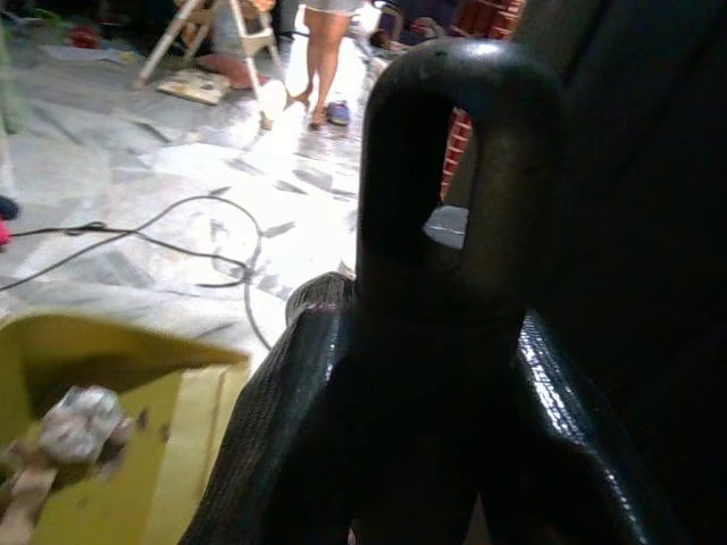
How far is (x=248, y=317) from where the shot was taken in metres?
1.198

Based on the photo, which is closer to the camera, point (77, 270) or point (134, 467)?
point (134, 467)

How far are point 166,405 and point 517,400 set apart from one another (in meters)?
0.623

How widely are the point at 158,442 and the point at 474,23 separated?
2.551ft

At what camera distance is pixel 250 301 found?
1250 millimetres

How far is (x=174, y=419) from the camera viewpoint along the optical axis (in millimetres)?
587

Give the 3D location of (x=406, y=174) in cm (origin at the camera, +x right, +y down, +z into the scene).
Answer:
(0.6, -1.3, 6.3)

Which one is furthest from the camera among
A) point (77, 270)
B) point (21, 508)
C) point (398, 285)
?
point (77, 270)

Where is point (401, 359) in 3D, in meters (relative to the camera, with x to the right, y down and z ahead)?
(0.005, 0.012, 0.062)

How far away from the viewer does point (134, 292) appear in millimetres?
1165

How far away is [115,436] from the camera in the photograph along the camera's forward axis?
550 mm

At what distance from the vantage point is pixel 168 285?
1218 millimetres

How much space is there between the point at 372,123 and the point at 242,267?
1.340 metres

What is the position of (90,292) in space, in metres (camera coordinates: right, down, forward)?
(-0.671, 0.061, 1.127)

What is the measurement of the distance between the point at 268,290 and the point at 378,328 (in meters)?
1.271

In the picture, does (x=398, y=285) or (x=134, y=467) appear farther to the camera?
(x=134, y=467)

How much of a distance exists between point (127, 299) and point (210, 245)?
0.315m

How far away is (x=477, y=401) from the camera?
0.064 meters

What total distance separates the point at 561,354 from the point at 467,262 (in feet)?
0.070

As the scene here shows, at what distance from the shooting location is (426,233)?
6.3 centimetres

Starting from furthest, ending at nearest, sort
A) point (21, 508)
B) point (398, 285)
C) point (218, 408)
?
1. point (218, 408)
2. point (21, 508)
3. point (398, 285)

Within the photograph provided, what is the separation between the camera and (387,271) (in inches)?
2.37
